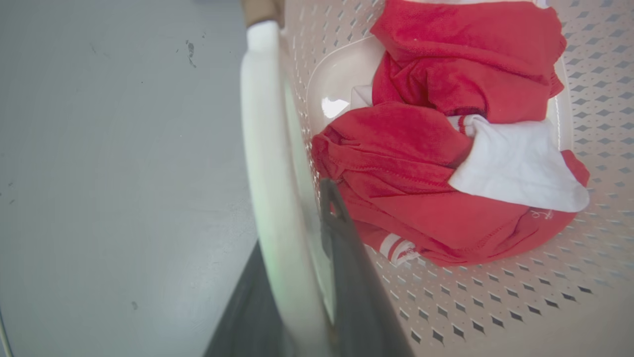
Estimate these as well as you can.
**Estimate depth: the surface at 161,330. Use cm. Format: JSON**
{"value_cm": 38}

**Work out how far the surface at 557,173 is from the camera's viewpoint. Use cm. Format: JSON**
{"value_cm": 19}

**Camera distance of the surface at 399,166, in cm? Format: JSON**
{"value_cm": 20}

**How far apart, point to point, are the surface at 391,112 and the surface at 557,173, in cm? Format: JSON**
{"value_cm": 15}

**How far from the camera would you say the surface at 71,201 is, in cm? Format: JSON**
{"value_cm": 39}

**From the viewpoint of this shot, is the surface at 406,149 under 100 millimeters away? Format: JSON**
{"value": false}

